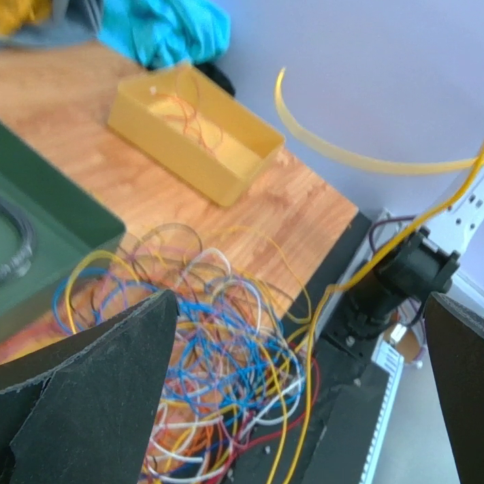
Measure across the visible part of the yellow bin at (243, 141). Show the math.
Actual size ≈ 23.4 cm
Opposite edges: (126, 79), (259, 173)
Size in the image = √((259 - 126)² + (173 - 79)²) = 163 px
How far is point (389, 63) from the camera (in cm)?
75.7
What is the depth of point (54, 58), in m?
0.62
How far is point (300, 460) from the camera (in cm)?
41.2
